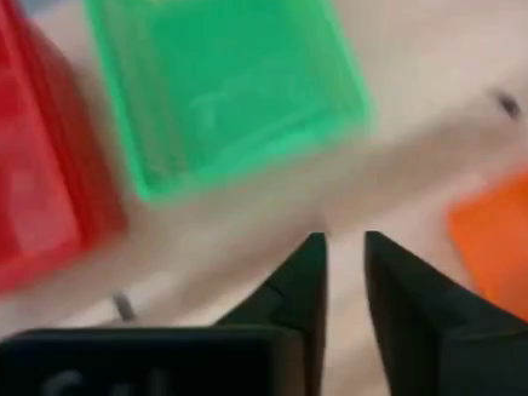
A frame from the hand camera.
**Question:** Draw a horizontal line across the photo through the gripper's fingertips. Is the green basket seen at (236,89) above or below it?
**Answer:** above

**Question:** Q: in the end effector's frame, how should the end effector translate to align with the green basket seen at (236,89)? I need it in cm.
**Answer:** left 8.5, up 0.8

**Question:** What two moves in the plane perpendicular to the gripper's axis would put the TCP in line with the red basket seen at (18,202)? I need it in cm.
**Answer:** left 31.3, down 10.3

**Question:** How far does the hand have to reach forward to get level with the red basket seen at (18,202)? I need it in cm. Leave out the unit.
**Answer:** 27.4

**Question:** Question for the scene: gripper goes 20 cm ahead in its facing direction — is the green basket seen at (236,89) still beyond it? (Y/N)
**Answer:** Y

